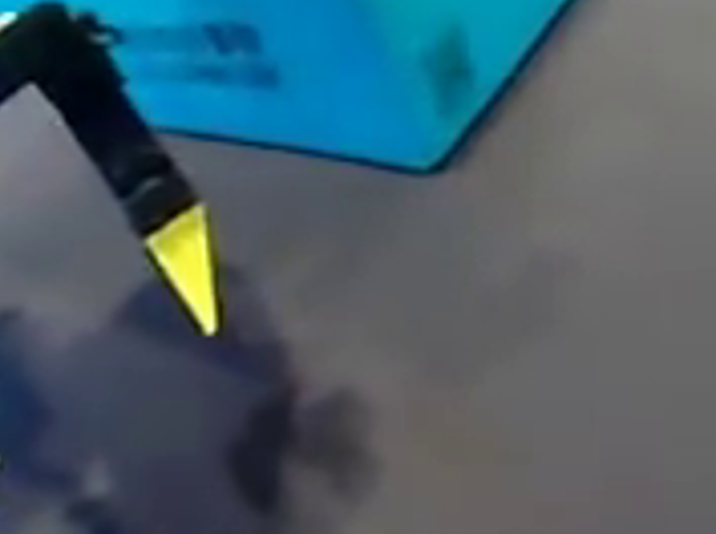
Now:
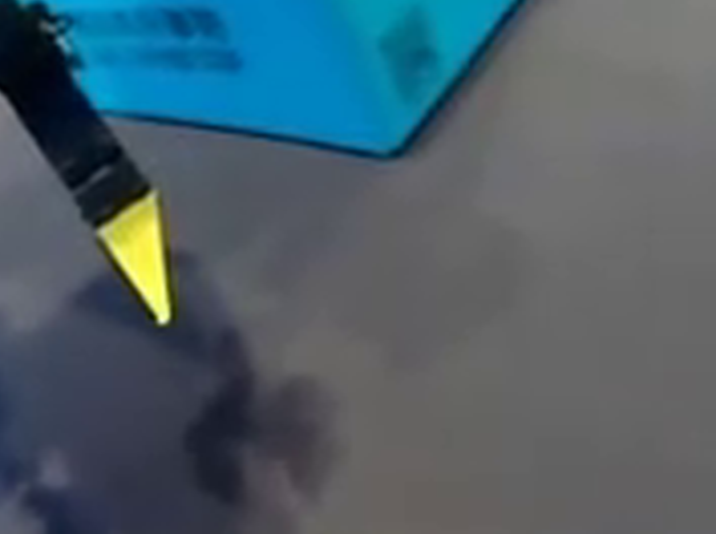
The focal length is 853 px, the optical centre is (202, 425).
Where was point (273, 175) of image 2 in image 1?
[314, 191]
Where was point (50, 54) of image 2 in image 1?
[99, 65]
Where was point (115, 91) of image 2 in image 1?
[156, 106]
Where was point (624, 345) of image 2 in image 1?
[661, 360]
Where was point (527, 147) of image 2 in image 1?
[566, 163]
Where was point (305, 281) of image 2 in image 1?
[345, 295]
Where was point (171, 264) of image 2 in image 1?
[219, 275]
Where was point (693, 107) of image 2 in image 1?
out of view
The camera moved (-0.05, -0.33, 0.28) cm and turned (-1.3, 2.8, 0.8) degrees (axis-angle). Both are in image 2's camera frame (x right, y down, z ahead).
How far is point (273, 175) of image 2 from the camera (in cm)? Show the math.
Same point in image 1: (314, 191)
Lens distortion: too large to triangulate
Depth ≈ 44.7 cm
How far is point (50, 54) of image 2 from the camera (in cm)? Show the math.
Same point in image 1: (99, 65)
Lens distortion: too large to triangulate
Depth ≈ 22.3 cm
